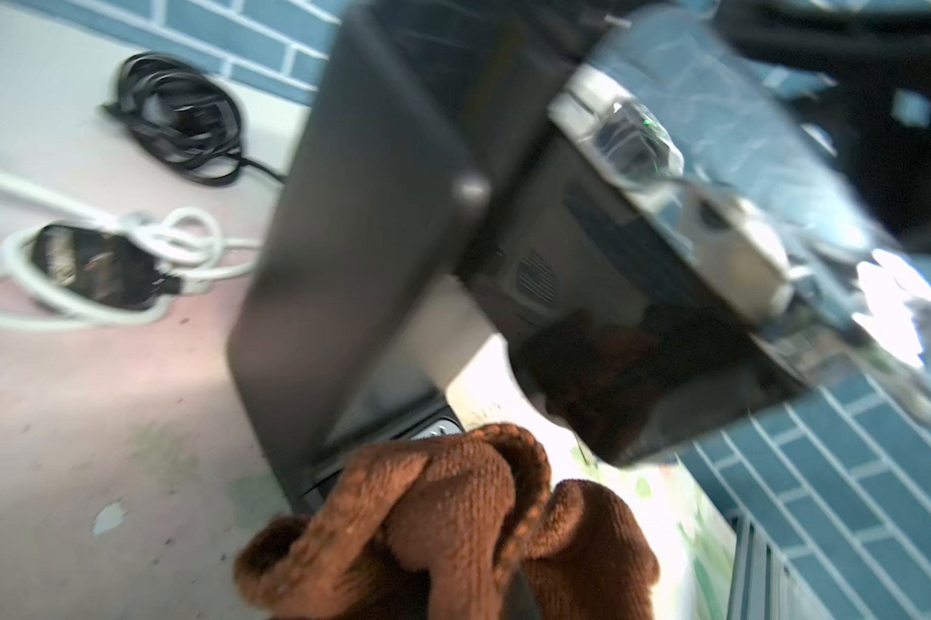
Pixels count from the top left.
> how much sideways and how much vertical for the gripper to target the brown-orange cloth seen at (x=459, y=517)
0.1 inches left, 1.1 inches up
